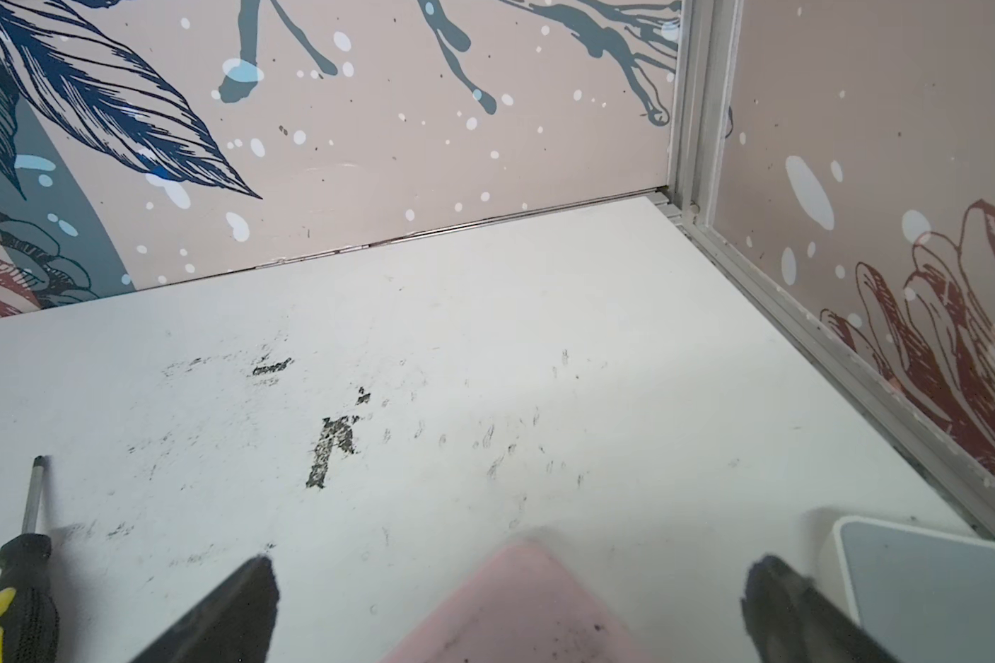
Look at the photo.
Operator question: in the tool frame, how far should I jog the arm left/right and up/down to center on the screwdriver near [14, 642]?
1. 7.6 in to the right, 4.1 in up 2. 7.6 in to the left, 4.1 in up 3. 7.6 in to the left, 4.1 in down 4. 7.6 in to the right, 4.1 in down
3

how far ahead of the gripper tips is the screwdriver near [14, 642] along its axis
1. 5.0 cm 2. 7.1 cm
1

